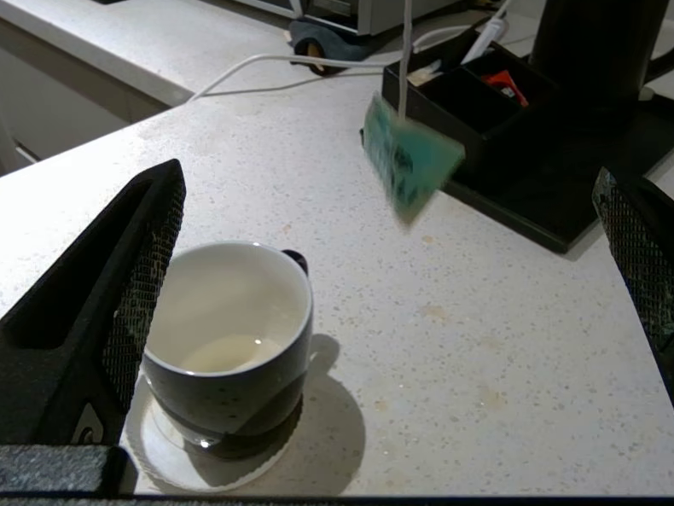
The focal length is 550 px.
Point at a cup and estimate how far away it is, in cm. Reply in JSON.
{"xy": [229, 338], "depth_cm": 29.3}
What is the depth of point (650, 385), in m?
0.358
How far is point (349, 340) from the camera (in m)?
0.372
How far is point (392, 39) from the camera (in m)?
0.794
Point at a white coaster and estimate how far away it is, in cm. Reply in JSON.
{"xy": [176, 466], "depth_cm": 29.8}
